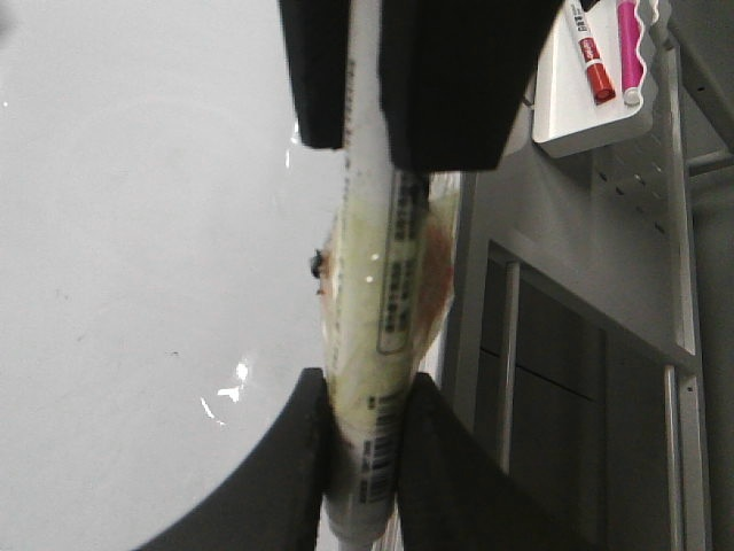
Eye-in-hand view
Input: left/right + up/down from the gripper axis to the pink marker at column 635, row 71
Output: Right by 207 millimetres, up by 49 millimetres.
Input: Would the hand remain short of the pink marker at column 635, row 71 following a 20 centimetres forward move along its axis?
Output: Yes.
